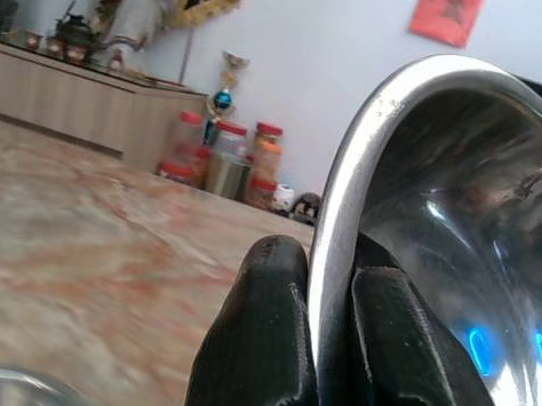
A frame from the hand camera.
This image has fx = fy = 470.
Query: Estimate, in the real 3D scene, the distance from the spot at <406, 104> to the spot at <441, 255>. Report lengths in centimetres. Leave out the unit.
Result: 7.9
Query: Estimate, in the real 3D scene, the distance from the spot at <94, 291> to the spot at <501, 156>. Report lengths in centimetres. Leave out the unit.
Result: 42.8
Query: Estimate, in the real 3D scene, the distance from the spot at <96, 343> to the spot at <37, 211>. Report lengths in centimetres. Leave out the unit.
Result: 30.7
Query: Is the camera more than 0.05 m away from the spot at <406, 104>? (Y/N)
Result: Y
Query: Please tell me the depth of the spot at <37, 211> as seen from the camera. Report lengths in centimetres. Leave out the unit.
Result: 62.6
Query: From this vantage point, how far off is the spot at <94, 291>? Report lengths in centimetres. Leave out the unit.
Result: 47.3
